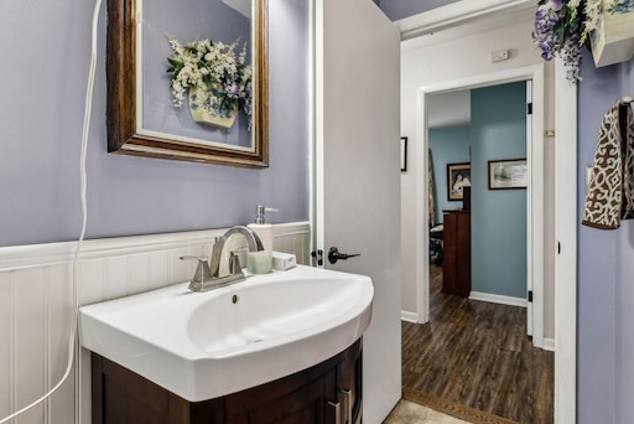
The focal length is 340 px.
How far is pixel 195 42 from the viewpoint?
1.01m

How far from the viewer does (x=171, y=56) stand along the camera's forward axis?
95 centimetres

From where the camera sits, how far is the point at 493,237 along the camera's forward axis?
3.57 m

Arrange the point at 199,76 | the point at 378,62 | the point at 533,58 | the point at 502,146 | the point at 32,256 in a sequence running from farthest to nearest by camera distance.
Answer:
1. the point at 502,146
2. the point at 533,58
3. the point at 378,62
4. the point at 199,76
5. the point at 32,256

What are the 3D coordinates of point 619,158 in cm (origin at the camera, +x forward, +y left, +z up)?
(98, -90, 16)

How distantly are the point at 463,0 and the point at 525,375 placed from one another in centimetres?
223

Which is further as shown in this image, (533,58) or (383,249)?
(533,58)

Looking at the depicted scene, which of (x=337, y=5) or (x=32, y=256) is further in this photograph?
(x=337, y=5)

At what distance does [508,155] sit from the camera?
136 inches

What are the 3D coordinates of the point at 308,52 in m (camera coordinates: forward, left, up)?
(1.42, 0.03, 0.67)

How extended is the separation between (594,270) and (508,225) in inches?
86.7

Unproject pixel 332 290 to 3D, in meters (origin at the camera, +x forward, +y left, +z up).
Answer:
(1.02, -0.05, -0.24)

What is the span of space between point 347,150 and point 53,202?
1.02 metres

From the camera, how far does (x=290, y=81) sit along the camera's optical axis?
53.7 inches

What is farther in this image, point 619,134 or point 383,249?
point 383,249

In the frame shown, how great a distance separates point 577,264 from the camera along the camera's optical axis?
4.74 feet

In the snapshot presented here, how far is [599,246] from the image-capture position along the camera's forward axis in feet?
4.60

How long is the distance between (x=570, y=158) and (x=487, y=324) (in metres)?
2.03

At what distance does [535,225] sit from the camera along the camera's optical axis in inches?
100

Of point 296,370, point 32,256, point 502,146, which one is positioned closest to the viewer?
point 296,370

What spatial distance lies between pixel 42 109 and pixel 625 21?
1590mm

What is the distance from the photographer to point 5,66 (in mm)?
690

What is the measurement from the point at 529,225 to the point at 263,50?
8.32 feet
